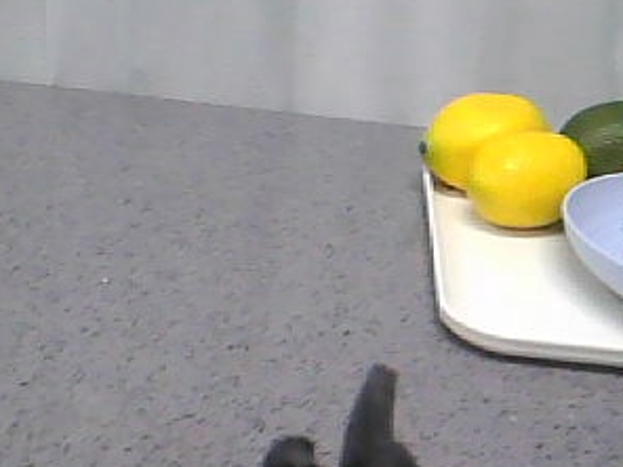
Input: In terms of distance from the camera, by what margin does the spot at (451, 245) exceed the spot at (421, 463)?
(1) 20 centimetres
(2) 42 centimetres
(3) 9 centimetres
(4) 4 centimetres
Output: (1) 20 centimetres
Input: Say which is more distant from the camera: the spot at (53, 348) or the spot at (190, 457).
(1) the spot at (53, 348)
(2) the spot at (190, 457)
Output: (1) the spot at (53, 348)
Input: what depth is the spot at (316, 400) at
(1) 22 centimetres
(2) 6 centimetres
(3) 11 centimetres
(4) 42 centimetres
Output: (4) 42 centimetres
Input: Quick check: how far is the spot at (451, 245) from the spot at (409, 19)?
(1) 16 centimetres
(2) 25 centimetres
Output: (2) 25 centimetres
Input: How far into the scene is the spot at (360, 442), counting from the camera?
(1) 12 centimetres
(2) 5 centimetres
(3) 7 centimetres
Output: (1) 12 centimetres
